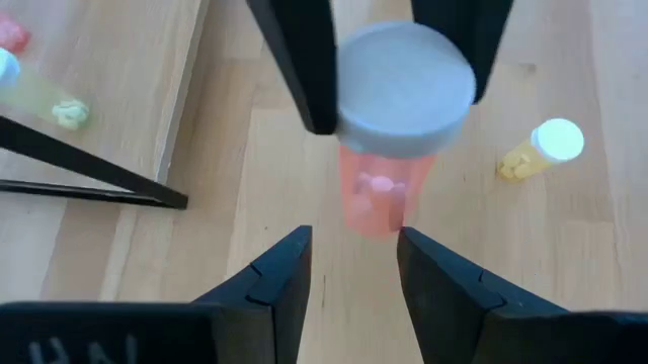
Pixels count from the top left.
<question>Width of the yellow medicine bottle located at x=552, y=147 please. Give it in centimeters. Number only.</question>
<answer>2.4</answer>
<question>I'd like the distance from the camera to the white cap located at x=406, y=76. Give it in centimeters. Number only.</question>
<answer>6.2</answer>
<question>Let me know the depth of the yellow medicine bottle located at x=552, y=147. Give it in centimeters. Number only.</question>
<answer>19.7</answer>
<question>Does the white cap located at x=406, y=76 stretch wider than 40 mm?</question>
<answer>nope</answer>
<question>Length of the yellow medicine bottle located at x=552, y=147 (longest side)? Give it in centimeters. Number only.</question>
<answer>6.1</answer>
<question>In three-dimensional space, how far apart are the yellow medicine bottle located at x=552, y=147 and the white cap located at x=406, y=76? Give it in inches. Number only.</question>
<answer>7.1</answer>
